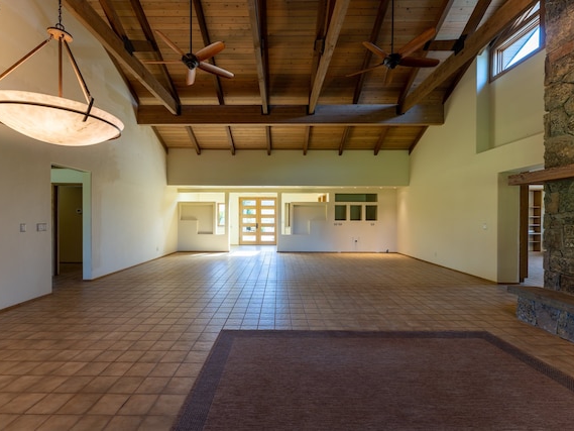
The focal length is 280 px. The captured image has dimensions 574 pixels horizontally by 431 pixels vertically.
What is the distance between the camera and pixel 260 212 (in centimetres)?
1248

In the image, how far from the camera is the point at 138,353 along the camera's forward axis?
2.59 meters

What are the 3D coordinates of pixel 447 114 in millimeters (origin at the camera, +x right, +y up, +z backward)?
(3840, 2422, -6882)

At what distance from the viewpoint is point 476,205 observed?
5.95m

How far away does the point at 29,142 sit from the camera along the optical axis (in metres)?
3.89

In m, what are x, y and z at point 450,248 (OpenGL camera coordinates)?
(3.93, -0.81, -6.92)

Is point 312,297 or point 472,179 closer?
point 312,297

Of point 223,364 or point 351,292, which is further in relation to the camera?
point 351,292

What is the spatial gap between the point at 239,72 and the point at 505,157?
5.52 metres

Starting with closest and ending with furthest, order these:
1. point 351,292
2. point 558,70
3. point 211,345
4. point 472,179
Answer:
point 211,345 < point 558,70 < point 351,292 < point 472,179

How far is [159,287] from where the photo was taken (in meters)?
5.04

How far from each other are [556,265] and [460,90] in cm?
450

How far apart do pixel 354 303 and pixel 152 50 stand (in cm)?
589

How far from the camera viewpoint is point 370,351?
269 centimetres

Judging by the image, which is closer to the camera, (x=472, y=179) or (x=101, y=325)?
(x=101, y=325)

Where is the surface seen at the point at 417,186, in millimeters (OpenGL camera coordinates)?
(3922, 882, -8632)

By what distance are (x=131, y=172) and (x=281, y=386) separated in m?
6.29

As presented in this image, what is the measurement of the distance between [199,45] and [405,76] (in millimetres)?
4531

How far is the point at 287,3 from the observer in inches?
192

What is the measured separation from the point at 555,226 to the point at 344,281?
3.26 m

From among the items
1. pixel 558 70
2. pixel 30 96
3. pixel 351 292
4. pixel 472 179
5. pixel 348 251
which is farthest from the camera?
pixel 348 251

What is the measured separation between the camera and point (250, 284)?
17.4ft

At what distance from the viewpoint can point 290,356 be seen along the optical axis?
2.56 m
